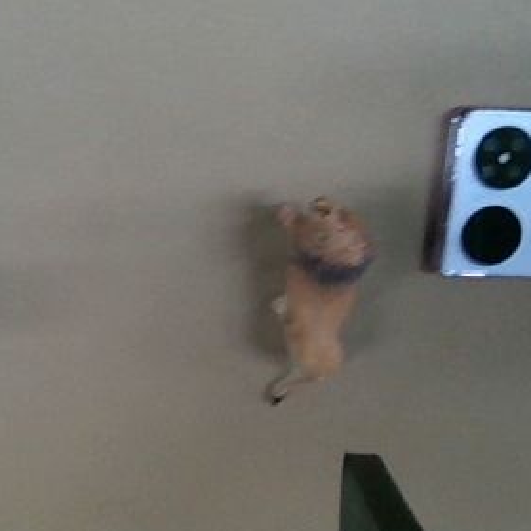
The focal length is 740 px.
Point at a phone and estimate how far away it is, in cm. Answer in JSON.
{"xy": [518, 172], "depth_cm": 35.8}
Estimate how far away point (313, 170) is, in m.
0.374
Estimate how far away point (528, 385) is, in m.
0.411
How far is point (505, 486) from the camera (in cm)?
42.8
